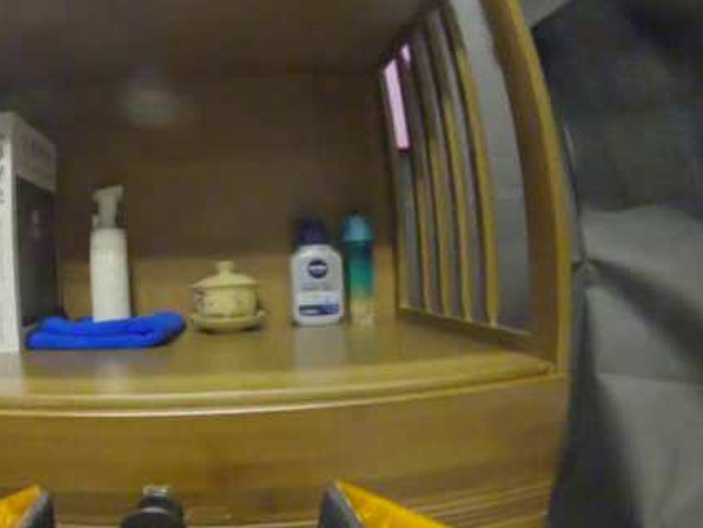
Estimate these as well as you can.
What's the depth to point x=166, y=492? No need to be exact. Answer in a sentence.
Point x=166, y=492 sits 0.26m from the camera.

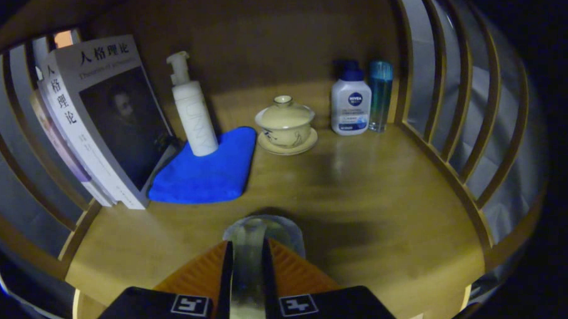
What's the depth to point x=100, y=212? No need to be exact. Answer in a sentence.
Point x=100, y=212 sits 0.21m from the camera.

